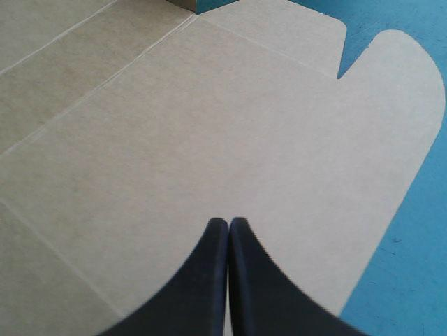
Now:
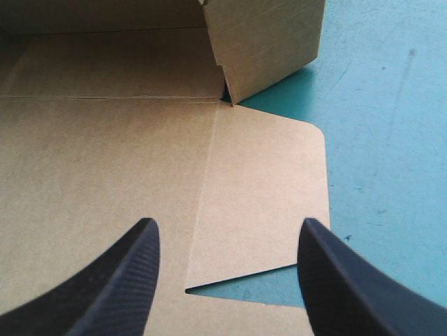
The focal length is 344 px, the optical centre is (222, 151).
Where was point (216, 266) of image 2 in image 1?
hidden
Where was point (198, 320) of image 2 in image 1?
hidden
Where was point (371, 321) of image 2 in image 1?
on the gripper
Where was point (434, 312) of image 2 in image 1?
on the gripper
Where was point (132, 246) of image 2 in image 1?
on the gripper
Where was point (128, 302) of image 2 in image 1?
on the gripper
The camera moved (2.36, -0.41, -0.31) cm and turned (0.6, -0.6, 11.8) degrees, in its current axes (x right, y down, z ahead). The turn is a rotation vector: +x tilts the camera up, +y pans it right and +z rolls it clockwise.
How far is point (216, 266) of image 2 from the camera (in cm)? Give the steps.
Match in image 1: hidden, so can't triangulate
Estimated depth ≈ 24.7 cm
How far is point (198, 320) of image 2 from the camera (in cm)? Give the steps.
Match in image 1: hidden, so can't triangulate
Estimated depth ≈ 22.9 cm
